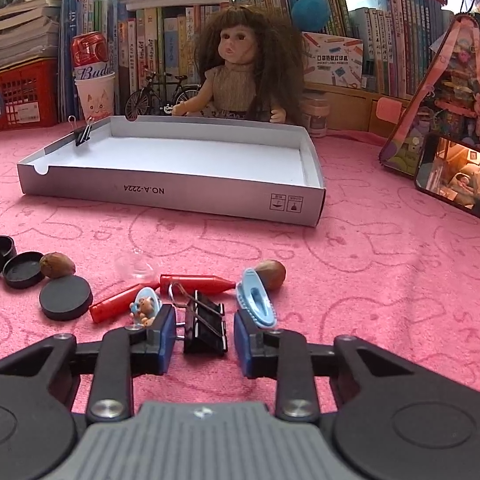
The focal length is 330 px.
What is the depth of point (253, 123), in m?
0.449
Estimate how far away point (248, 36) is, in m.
0.431
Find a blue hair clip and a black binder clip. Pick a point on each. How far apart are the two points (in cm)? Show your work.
Blue hair clip: at (259, 301), depth: about 18.3 cm
Black binder clip: at (206, 330), depth: about 15.8 cm
Gap across the image: about 3.2 cm
Depth gap = 18.3 - 15.8 = 2.5 cm
Total distance = sqrt(gap across the image^2 + depth gap^2) = sqrt(3.2^2 + 2.5^2) = 4.1 cm
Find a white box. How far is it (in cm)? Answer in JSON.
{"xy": [164, 193], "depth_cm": 28.0}
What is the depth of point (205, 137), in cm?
47.2
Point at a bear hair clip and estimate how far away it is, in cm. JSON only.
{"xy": [145, 308], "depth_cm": 17.1}
